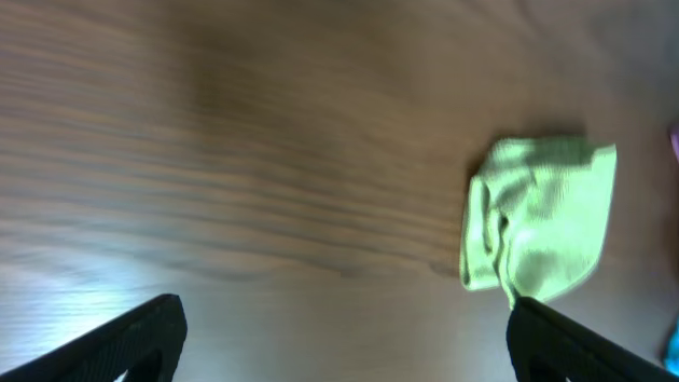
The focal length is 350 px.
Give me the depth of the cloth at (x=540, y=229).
30.0cm.

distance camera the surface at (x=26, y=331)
18.8cm.

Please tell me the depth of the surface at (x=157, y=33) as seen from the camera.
19.4cm.

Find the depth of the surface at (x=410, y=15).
25.6cm.

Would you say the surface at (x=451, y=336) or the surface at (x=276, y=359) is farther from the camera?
The surface at (x=451, y=336).

